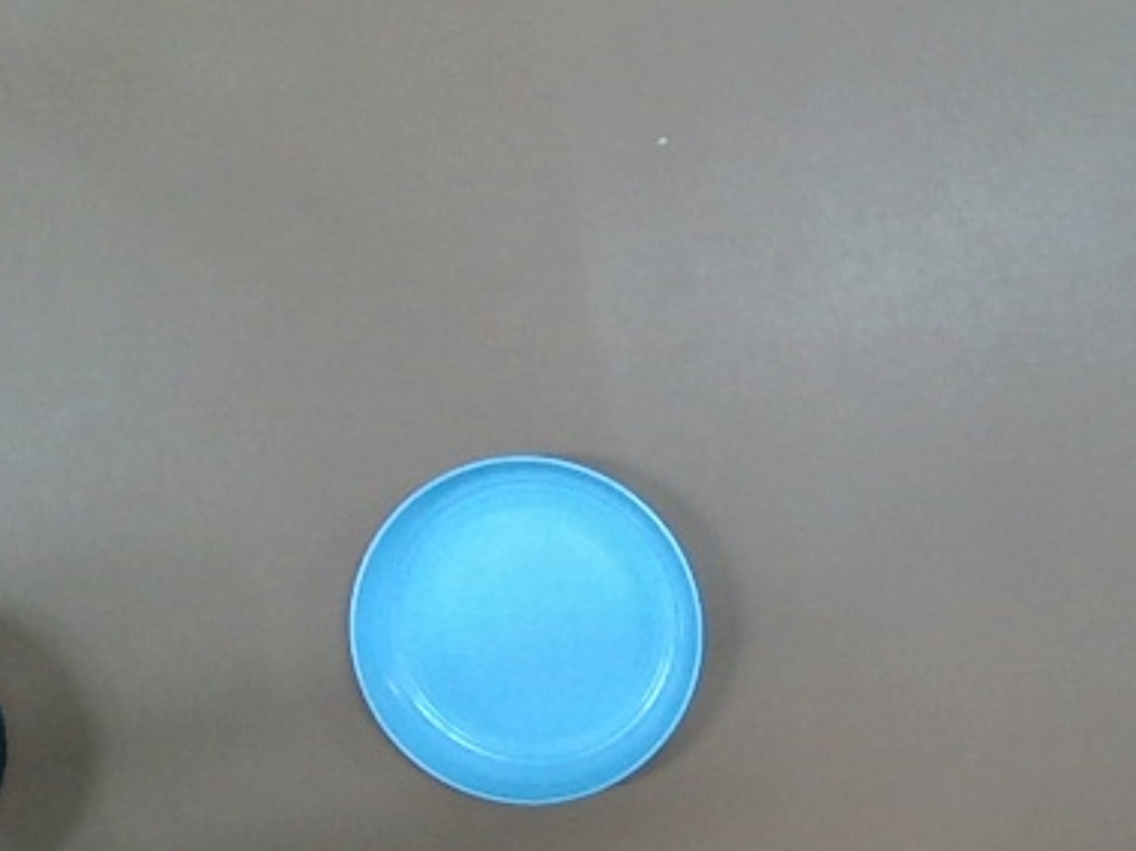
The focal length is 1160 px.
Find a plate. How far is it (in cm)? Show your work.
Position in the image: (526, 612)
Edges: (352, 630), (702, 630)
Size in pixels = 702 - 352 = 350 px
True size ≈ 19.6 cm
Distance from the camera = focal length × true size / size in pixels = 1160 × 19.6 / 350 = 65.0 cm
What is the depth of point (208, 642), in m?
0.670
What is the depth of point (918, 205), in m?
0.639
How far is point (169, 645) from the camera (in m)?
0.670
